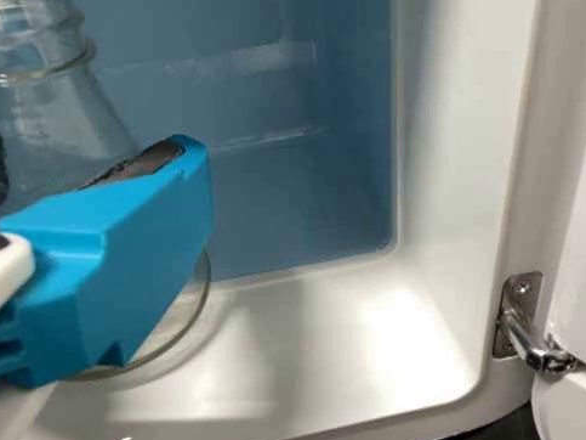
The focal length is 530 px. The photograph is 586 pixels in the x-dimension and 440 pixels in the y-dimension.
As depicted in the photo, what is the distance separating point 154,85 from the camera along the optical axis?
12.83 inches

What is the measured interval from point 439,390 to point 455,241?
53 millimetres

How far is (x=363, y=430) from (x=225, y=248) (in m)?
0.122

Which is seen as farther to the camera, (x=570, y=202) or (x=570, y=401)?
(x=570, y=401)

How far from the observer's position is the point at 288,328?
0.722ft

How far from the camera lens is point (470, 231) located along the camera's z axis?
16.5 cm

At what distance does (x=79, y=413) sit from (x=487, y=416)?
0.493ft

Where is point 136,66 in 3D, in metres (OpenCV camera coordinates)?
(-0.091, -0.090, 0.318)

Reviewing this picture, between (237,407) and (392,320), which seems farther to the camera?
(392,320)

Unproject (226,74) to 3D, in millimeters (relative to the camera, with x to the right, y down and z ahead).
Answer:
(-40, -88, 327)

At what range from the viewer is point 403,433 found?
18.7cm

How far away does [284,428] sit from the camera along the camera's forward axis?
0.594 ft

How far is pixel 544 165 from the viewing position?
132mm

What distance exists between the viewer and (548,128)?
0.126 metres

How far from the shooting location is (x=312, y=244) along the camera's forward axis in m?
0.262

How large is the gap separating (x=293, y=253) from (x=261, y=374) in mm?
73

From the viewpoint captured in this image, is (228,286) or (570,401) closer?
(570,401)

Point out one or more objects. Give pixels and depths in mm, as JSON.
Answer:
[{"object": "metal door hinge", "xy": [530, 331], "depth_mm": 158}]
